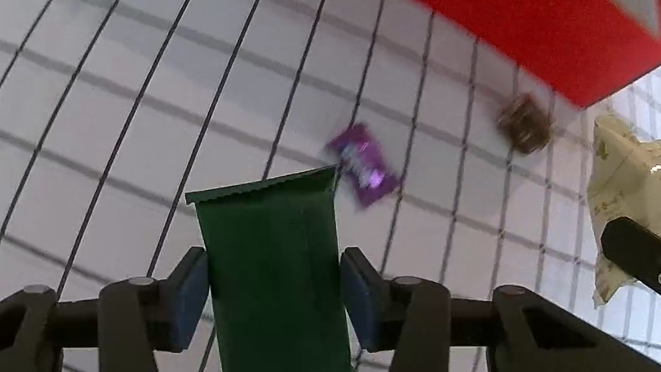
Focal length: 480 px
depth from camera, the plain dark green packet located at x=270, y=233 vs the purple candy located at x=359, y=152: closer
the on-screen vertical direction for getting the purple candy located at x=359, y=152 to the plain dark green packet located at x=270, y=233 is down
